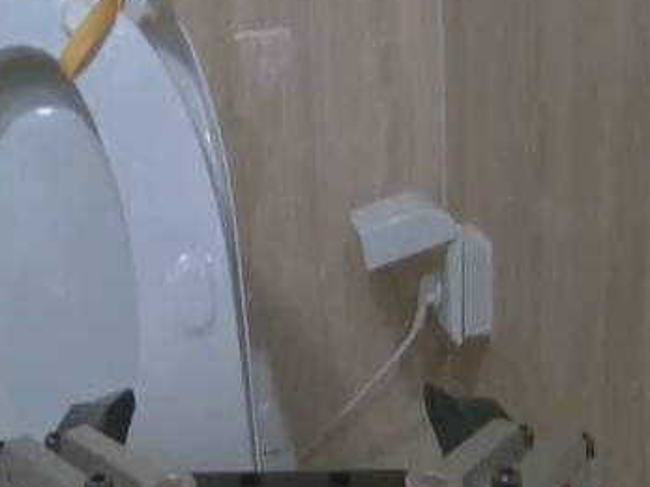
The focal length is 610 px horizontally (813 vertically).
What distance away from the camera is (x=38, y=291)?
532mm

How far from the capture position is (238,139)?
80.3 centimetres

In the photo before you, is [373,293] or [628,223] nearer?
[628,223]

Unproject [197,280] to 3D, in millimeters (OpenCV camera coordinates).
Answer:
(-102, 22, 475)

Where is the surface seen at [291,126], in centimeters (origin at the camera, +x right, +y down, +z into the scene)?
(-4.7, -11.7, 80.8)

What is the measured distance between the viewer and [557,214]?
1.837 ft

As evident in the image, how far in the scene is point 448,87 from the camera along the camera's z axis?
2.630 ft

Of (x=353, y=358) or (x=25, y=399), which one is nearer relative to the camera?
(x=25, y=399)

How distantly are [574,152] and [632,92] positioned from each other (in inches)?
3.14

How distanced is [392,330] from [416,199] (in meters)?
0.154

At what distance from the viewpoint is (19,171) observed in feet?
1.744

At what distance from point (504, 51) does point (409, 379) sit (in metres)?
0.352

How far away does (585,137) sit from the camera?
1.679 ft

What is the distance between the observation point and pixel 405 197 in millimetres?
774

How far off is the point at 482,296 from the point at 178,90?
1.211ft

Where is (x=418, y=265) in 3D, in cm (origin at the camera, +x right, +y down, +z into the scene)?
(12.2, 2.1, 82.9)

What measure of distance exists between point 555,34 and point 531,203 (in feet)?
0.398

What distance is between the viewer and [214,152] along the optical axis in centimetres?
49.8

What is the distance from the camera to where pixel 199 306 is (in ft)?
1.551

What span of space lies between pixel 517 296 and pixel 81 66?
1.485ft

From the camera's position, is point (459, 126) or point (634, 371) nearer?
point (634, 371)
